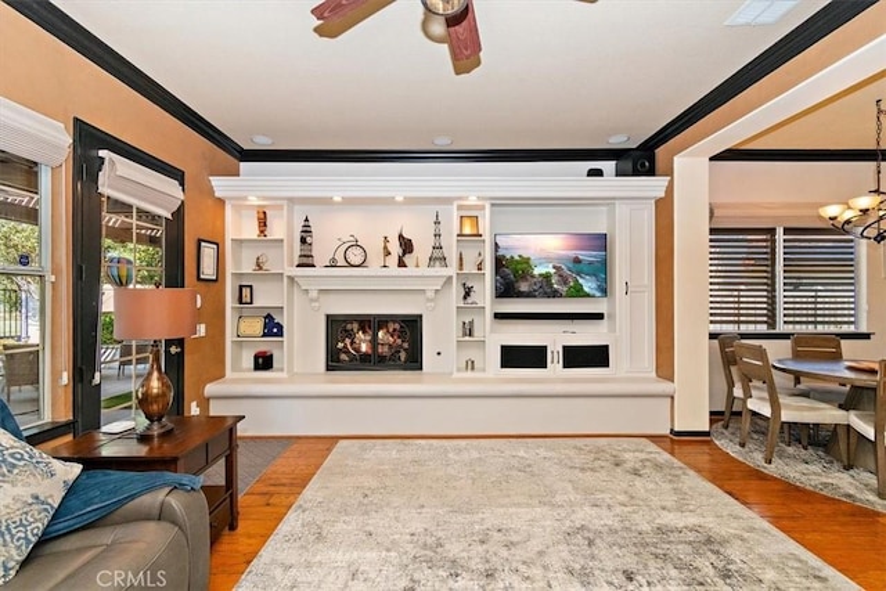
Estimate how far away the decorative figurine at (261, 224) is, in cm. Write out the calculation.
Edges: (261, 208), (262, 237)
True span ~ 29.8 cm
Apparent span = sqrt((262 - 261)**2 + (237 - 208)**2) = 29 px
Focal length ~ 470 px
Distance from the camera = focal length * true span / apparent span = 470 * 29.8 / 29 = 483.0 cm
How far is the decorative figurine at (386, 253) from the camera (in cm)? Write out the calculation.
Edges: (386, 236), (386, 267)
True span ~ 33.8 cm
Apparent span = 267 - 236 = 31 px
Distance from the camera = focal length * true span / apparent span = 470 * 33.8 / 31 = 512.5 cm
